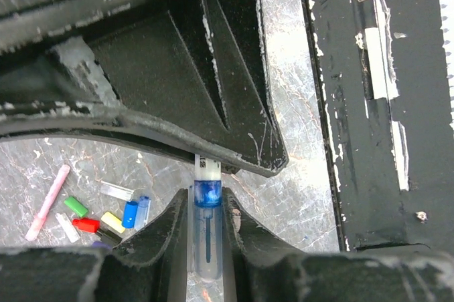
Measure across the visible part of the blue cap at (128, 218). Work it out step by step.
Actual size ≈ 3.4 cm
Edges: (127, 228), (132, 201)
Size in pixels = √((132 − 127)² + (228 − 201)²) = 27 px
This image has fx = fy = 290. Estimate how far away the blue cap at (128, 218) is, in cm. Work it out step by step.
Depth = focal length × actual size ÷ size in pixels = 290 × 3.4 ÷ 27 = 36.5 cm
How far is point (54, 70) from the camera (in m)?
0.063
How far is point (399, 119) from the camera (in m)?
0.288
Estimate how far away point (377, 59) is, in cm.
28.6
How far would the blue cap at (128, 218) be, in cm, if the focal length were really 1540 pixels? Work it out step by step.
Depth = focal length × actual size ÷ size in pixels = 1540 × 3.4 ÷ 27 = 193.9 cm
